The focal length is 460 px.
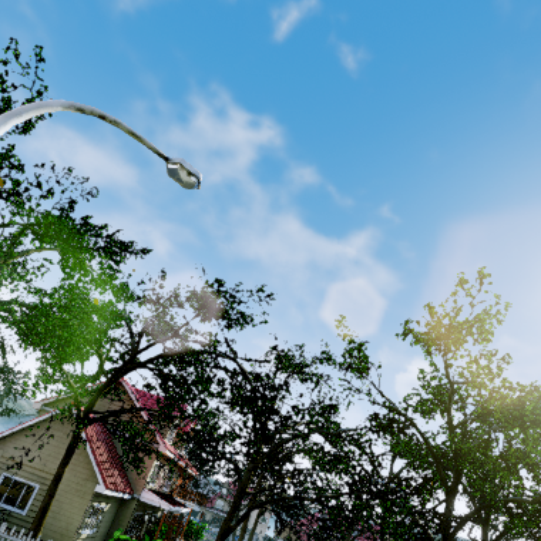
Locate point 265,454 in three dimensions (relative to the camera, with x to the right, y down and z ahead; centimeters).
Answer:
(-17, 711, 1670)

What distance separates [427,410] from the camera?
893 inches

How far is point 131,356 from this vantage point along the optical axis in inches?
836

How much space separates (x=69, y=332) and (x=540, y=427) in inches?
782

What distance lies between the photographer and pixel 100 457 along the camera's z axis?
2285cm

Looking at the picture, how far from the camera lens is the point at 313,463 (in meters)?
25.2

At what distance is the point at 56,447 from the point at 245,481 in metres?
12.1

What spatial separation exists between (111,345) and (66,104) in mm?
42003

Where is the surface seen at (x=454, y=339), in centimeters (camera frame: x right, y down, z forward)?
(715, 280, 1730)

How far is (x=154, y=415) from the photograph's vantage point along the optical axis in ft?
94.6

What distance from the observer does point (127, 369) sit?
22.1 m

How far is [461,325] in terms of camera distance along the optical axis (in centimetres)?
1716

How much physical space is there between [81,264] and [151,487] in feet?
58.8

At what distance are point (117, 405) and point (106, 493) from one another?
7.56 metres

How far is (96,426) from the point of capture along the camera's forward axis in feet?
82.8

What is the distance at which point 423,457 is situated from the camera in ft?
80.3

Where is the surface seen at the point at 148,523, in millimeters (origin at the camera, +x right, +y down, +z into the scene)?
(-8232, 17338, 29575)

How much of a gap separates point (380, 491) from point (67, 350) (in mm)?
11233
